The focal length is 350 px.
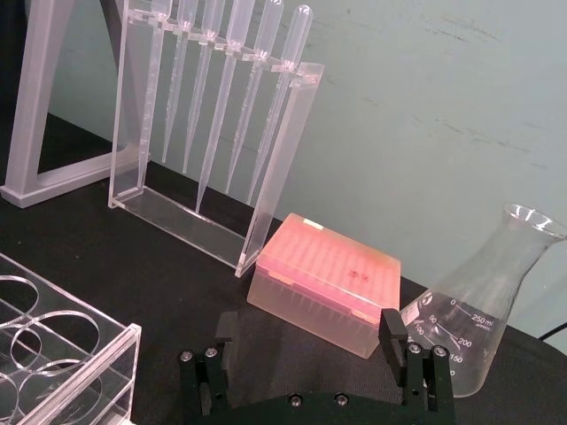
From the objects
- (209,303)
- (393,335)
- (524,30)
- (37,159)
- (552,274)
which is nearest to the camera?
(393,335)

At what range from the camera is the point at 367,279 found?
285 millimetres

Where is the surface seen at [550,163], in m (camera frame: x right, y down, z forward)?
(0.451, -0.084, 0.583)

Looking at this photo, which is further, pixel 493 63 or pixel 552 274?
pixel 552 274

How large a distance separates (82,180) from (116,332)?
0.831 feet

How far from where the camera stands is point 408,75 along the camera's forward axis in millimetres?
589

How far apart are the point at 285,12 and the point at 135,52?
415 mm

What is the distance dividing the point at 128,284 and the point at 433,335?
0.24 metres

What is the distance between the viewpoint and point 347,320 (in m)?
0.27

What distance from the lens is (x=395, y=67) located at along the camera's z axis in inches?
23.20

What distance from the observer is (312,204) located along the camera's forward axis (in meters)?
0.75

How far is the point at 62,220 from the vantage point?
0.31 metres

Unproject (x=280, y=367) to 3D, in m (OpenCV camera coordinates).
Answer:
(-0.002, 0.112, 0.251)

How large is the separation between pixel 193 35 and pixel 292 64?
0.261 ft

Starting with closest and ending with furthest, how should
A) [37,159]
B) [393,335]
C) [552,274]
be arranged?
[393,335], [37,159], [552,274]

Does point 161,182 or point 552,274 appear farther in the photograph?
point 552,274

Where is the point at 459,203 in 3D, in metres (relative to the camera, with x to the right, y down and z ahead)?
(0.334, -0.019, 0.658)

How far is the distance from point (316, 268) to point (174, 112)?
0.18 metres

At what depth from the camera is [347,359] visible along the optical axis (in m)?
0.28

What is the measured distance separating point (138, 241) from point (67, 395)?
8.13 inches

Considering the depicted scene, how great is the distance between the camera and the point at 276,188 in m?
0.31

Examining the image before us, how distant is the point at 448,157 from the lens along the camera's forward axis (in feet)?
2.06
